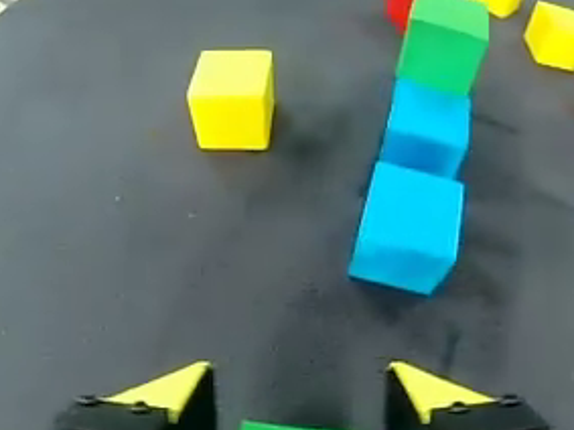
The blue cube @ (408,240) gets reached by a sideways scan starting at the image centre if the scan goes which way, left or right? right
Split the photo with one vertical cut so the yellow cube @ (232,86) and the blue cube @ (408,240) land in different parts: is the yellow cube @ (232,86) in the left or right part? left
Which of the blue cube @ (408,240) or the yellow cube @ (232,86) has the larger y coordinate if y increases downward in the image? the blue cube
